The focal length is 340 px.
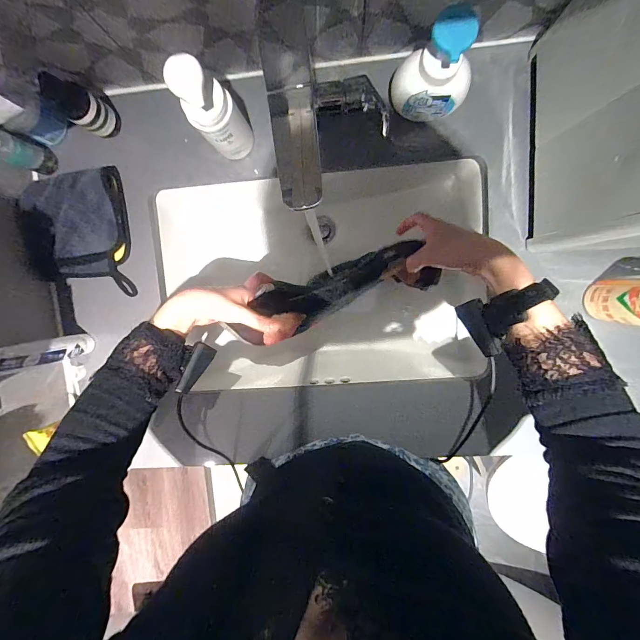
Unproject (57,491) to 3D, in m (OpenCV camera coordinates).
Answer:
(-0.211, 0.138, 0.272)

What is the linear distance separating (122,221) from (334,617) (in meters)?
0.555

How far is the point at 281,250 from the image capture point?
0.670 m

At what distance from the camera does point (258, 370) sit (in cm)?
64.0

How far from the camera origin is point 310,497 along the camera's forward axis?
0.974ft

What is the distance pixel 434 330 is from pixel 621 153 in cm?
35.7

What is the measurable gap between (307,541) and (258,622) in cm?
6.1

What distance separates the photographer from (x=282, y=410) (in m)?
0.545

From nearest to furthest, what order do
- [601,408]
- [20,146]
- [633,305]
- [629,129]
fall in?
[601,408] → [629,129] → [633,305] → [20,146]

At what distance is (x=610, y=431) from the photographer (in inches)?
10.65

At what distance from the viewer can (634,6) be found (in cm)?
30.8

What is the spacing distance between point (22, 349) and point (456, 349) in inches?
25.61

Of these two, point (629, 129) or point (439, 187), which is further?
point (439, 187)

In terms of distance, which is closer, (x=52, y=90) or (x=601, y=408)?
(x=601, y=408)

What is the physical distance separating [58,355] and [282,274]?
385 millimetres

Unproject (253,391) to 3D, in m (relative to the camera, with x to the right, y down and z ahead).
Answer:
(-0.108, 0.115, 0.545)

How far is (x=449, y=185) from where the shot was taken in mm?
583

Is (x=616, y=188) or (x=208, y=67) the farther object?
(x=208, y=67)

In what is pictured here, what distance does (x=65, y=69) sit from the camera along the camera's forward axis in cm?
43.5

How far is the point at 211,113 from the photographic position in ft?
1.255

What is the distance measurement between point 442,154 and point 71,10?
1.573 ft

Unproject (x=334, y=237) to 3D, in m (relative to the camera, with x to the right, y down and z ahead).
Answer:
(0.030, -0.167, 0.683)

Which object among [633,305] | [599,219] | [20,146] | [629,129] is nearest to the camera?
[629,129]
